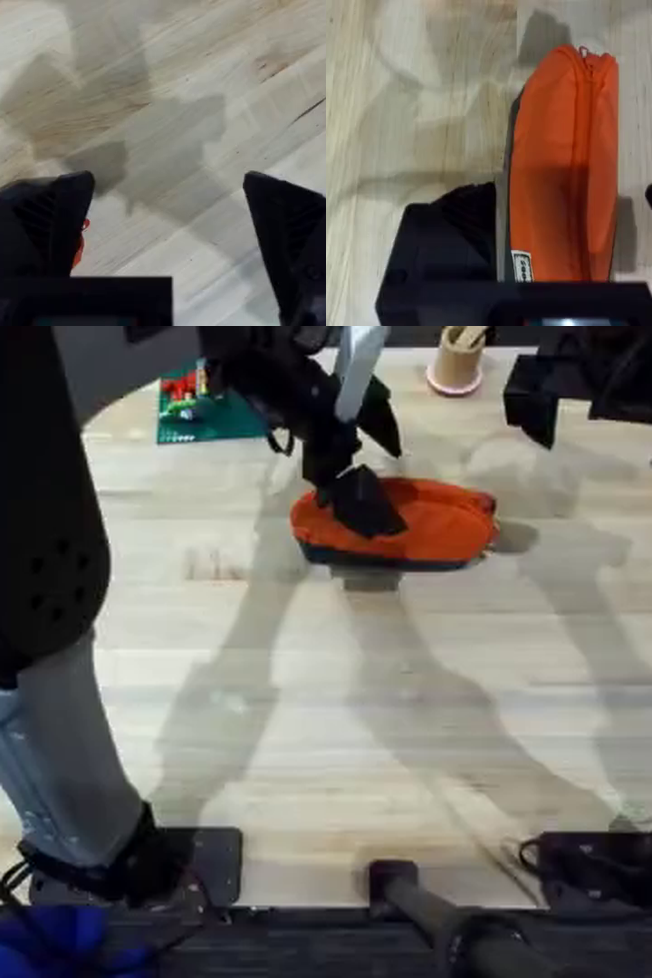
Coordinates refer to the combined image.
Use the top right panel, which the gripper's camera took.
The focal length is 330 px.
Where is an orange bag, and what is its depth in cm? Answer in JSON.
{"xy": [563, 163], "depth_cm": 20.8}
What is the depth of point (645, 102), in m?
0.312
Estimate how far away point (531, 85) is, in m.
0.255
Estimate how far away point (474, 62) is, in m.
0.312
